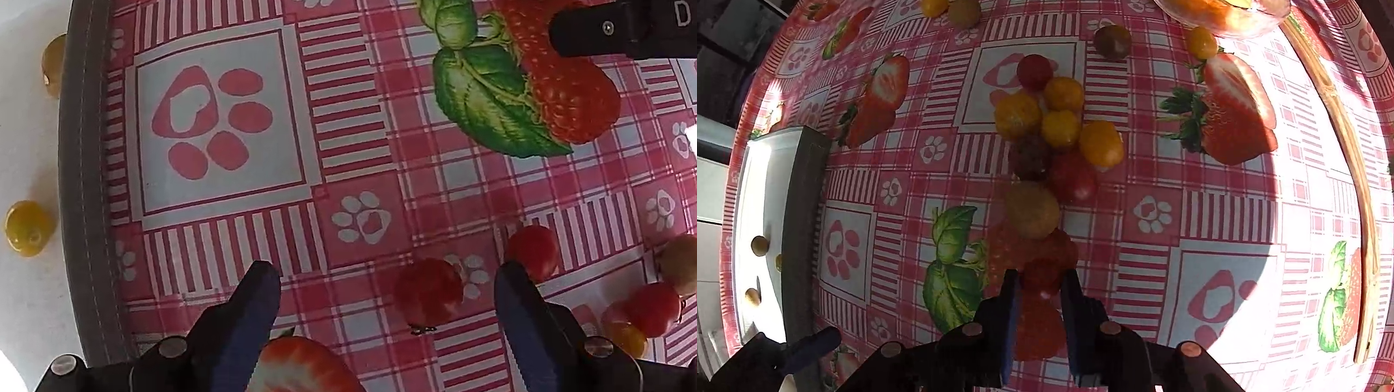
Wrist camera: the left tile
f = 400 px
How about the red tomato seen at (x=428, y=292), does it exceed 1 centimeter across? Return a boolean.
true
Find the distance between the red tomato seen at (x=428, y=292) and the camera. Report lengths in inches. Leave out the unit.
4.8
